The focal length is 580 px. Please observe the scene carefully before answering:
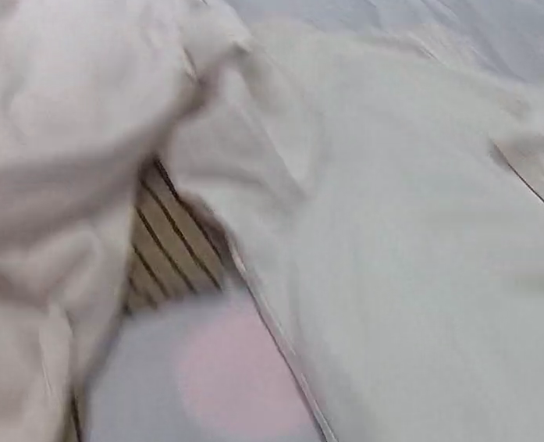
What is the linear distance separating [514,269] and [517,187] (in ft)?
0.278

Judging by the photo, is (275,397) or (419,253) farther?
(419,253)

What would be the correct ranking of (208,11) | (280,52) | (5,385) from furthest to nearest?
1. (280,52)
2. (208,11)
3. (5,385)

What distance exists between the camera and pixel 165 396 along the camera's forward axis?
244 millimetres

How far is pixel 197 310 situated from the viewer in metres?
0.277

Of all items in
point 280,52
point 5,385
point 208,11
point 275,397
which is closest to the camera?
point 5,385

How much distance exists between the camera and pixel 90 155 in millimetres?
255

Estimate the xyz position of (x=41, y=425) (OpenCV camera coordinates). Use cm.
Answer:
(-9.3, 7.4, 20.6)

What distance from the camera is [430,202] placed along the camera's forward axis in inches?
14.11

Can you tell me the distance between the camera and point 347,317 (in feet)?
0.942

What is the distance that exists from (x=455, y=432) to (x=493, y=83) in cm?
34.8

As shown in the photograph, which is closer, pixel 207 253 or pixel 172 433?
pixel 172 433

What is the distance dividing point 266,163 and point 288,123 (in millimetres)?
50

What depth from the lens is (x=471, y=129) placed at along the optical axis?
1.410ft

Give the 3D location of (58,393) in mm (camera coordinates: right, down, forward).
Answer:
(-88, 65, 218)

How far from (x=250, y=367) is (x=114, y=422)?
2.69 inches

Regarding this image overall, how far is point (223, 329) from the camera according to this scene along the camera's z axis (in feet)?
0.893

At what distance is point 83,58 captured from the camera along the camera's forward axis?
307 mm

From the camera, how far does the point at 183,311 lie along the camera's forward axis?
0.902 ft

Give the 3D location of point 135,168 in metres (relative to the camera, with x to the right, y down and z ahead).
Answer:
(-0.070, -0.028, 0.292)

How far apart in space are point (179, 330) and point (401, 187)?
0.173 metres

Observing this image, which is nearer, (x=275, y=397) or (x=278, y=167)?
(x=275, y=397)
